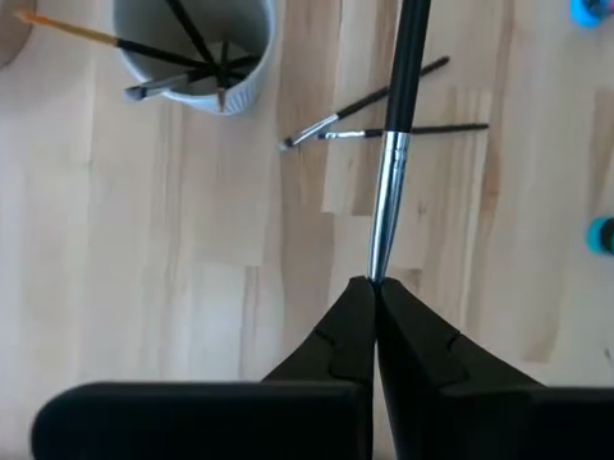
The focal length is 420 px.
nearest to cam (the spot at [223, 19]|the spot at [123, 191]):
The spot at [223, 19].
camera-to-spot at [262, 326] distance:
33.7cm.
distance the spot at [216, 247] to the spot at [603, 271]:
33.5cm.
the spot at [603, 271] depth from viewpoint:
34.8cm.
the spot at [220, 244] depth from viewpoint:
33.1cm.
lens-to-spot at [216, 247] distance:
33.1cm.
